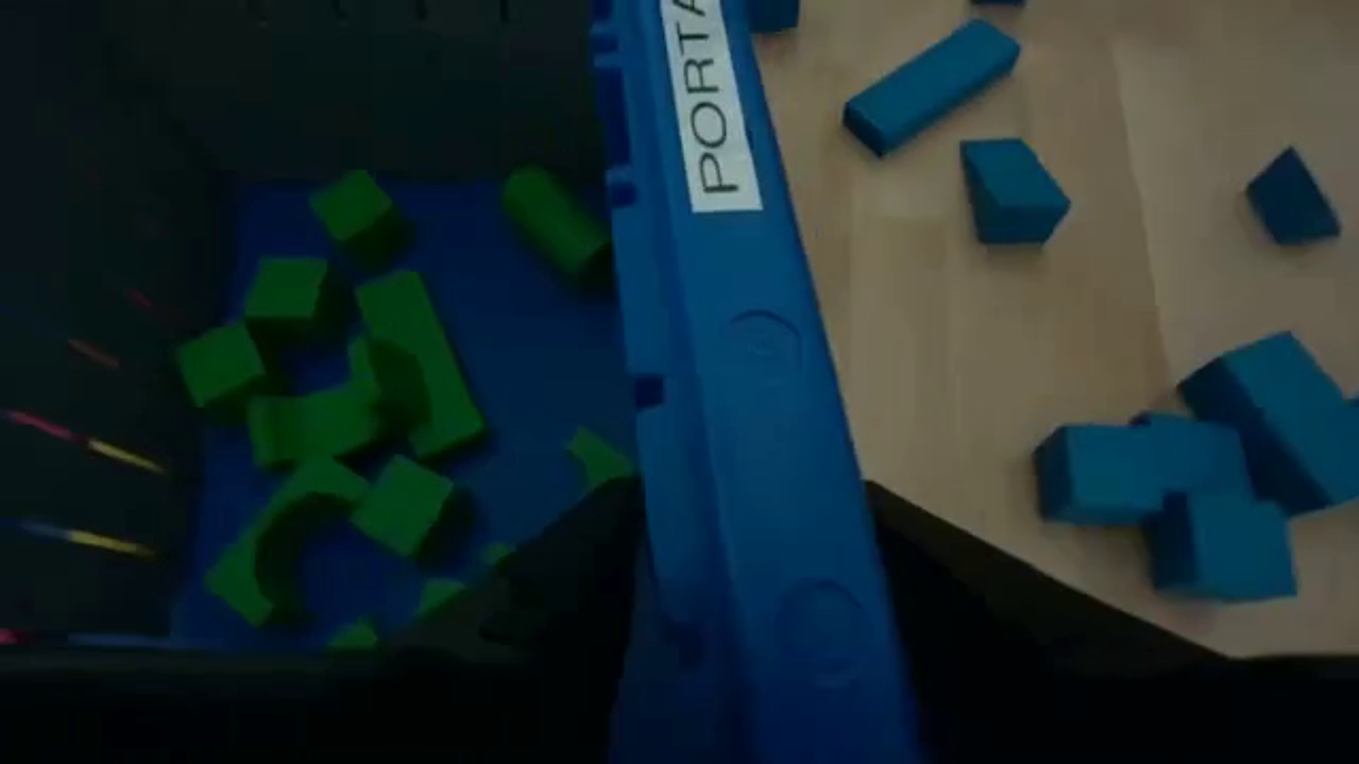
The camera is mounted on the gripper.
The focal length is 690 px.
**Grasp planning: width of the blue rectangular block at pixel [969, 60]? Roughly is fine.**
0.03 m

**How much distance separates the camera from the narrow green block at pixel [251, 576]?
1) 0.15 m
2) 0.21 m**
2

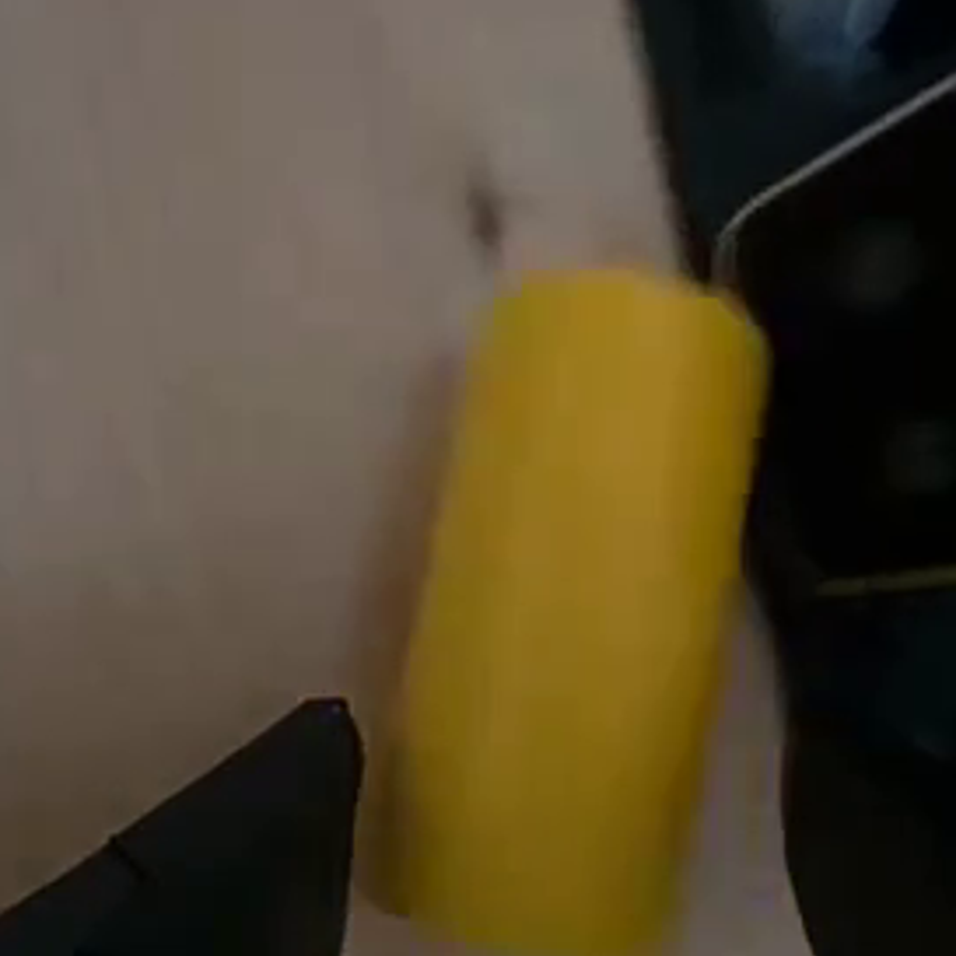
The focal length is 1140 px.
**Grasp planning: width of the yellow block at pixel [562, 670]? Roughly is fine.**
0.03 m

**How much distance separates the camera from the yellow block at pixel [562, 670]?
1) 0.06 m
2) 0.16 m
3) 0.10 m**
3

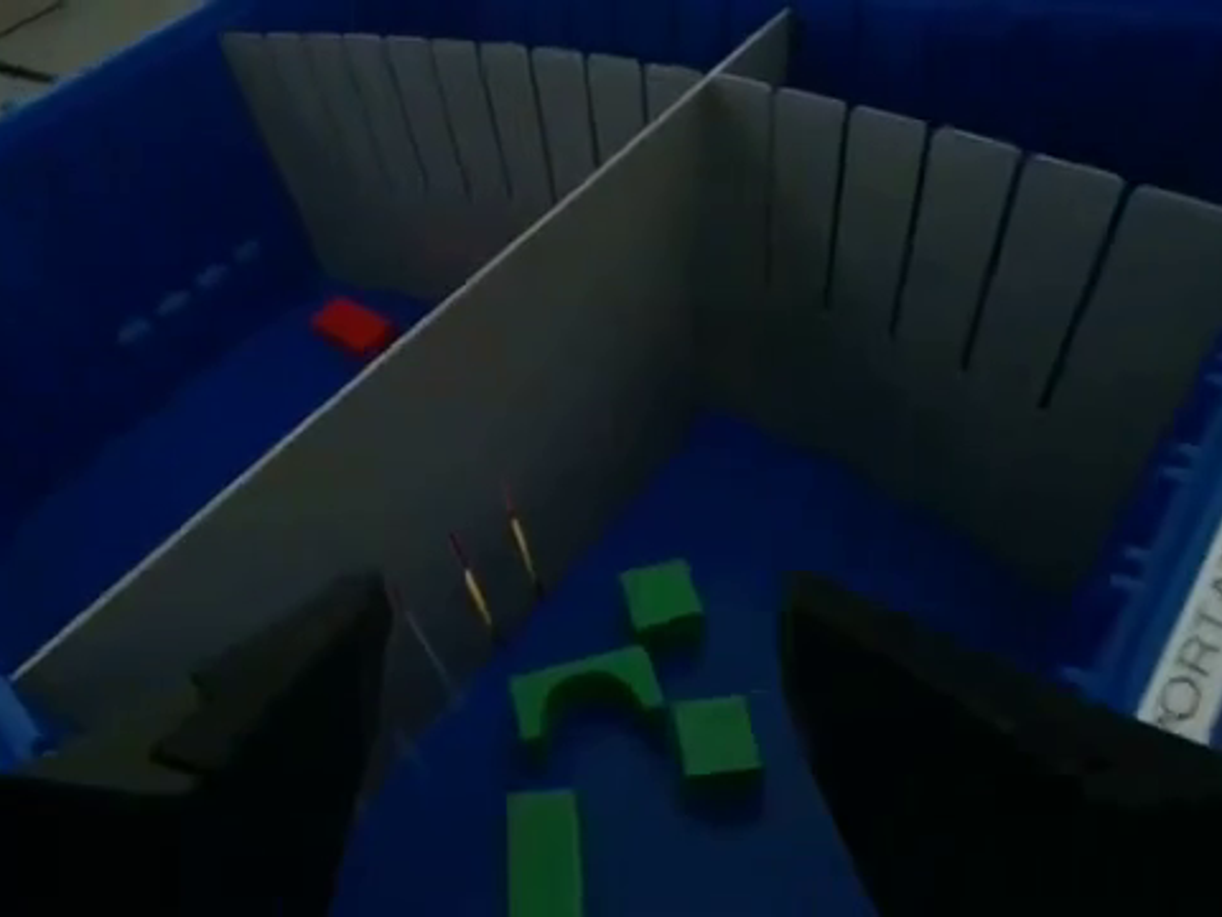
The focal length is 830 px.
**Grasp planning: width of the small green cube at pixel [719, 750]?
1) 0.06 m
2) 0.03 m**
2

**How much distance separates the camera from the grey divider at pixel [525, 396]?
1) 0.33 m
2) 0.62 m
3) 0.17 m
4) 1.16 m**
1

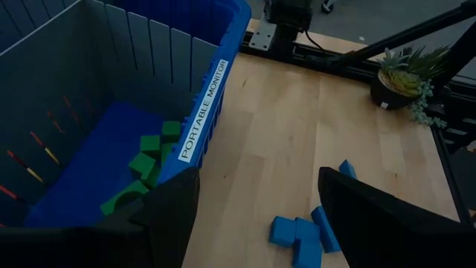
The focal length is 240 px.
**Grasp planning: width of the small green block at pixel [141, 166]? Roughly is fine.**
0.04 m

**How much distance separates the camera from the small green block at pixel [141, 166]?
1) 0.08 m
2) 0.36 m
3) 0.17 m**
2

